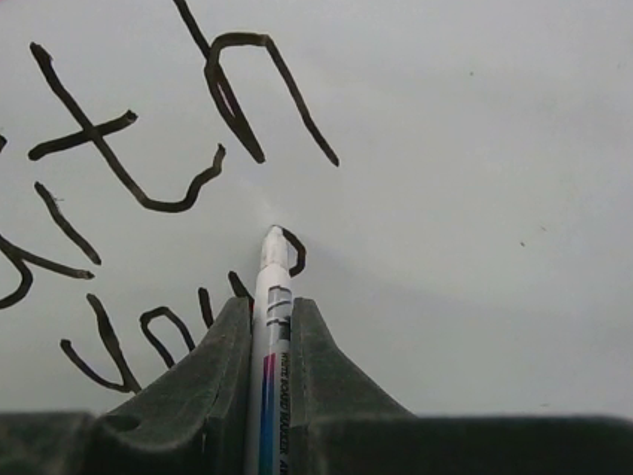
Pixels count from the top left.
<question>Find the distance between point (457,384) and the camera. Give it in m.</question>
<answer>Looks like 0.234 m.</answer>
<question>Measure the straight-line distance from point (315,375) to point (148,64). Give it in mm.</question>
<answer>That's roughly 109 mm.</answer>
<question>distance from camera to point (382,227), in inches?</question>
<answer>I'd say 7.8 in.</answer>
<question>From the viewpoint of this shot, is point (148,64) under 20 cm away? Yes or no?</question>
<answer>Yes</answer>
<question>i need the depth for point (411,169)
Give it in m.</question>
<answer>It's roughly 0.191 m from the lens.</answer>
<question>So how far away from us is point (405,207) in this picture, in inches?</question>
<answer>It's about 7.7 in away.</answer>
